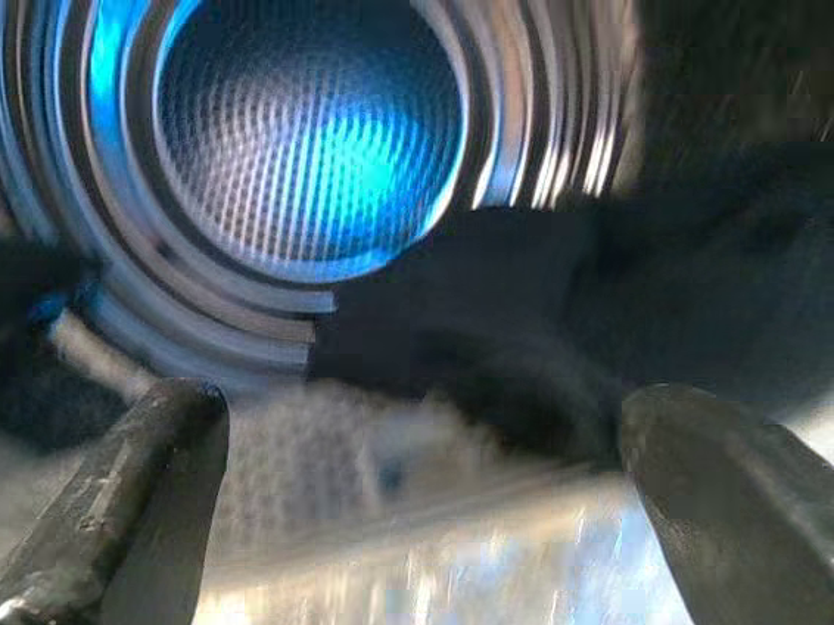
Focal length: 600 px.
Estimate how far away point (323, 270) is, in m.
0.593
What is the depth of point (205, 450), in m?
0.082
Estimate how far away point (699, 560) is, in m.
0.081
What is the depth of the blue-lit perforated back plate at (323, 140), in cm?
59.4
